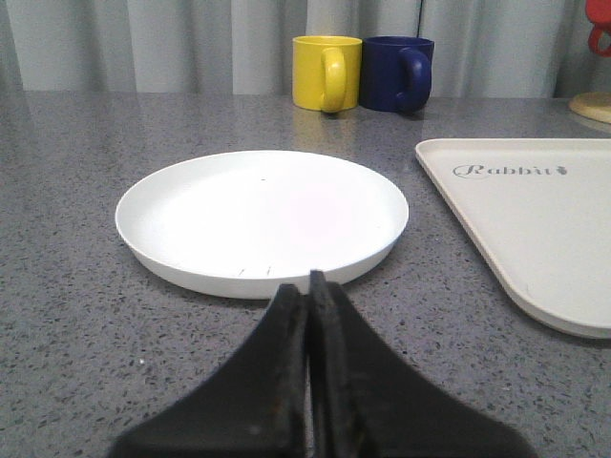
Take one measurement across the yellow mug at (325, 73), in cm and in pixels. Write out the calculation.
Real span ≈ 8.2 cm
Opposite edges: (293, 73), (359, 74)
Span in pixels = sqrt((359 - 293)^2 + (74 - 73)^2) = 66 px
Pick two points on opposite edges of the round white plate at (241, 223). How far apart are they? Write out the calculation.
Real span ≈ 17.1 cm
Opposite edges: (115, 224), (406, 224)
Span in pixels = 406 - 115 = 291 px
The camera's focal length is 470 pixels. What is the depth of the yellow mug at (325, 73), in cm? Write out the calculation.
Depth = focal length * real span / span in pixels = 470 * 8.2 / 66 = 58.4 cm
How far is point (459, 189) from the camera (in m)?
0.369
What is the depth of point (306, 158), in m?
0.390
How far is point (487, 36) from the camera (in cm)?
64.5
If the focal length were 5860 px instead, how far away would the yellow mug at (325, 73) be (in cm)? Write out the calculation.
Depth = focal length * real span / span in pixels = 5860 * 8.2 / 66 = 728.1 cm
